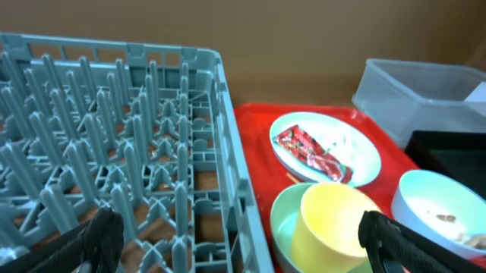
1. How far should I advance the hand so its fingertips are level with the cup at (328, 251)?
Approx. 69 mm.
2. Please report the up or down distance, in the wrist camera image, between the gripper's pointing line and the cup at (328, 251).
100 mm down.
3. The cup at (328, 251), relative to the gripper: left side or right side?
Right.
